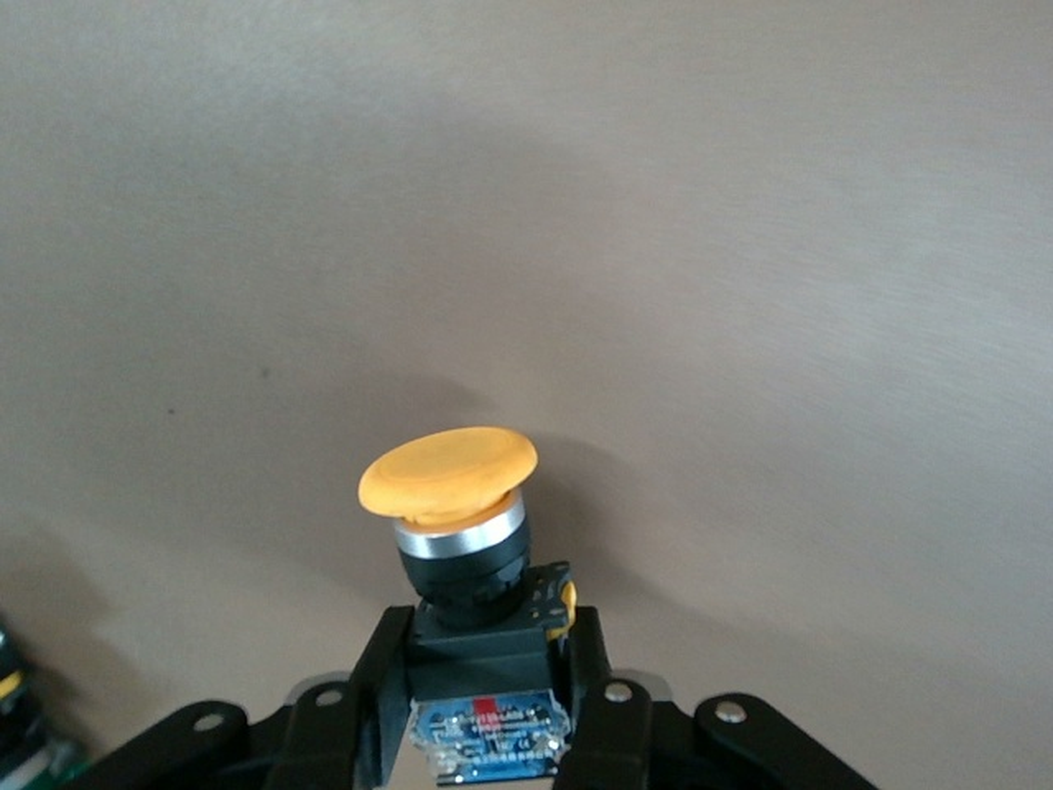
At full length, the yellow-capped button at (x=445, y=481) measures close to 0.04 m.
